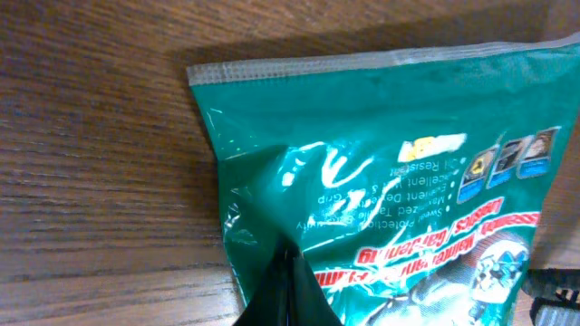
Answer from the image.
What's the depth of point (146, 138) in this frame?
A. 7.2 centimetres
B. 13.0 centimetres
A.
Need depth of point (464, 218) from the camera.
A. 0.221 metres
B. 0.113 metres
B.
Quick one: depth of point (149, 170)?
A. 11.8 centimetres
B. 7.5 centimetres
B.
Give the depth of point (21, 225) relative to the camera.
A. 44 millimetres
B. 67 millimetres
B.
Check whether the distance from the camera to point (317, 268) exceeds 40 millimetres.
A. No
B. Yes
B.
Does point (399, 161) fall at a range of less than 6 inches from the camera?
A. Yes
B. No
A.
